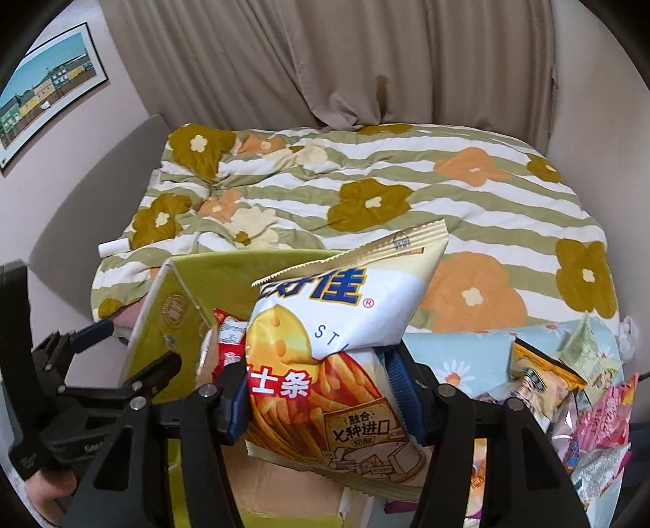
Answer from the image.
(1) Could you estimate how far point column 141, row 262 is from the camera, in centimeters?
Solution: 57.2 cm
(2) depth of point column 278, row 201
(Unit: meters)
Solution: 0.713 m
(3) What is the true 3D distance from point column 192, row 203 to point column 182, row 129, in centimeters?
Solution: 32.6 cm
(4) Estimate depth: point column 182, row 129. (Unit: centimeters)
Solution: 72.6 cm
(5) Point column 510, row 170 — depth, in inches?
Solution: 23.4 in
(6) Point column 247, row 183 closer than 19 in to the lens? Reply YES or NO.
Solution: NO
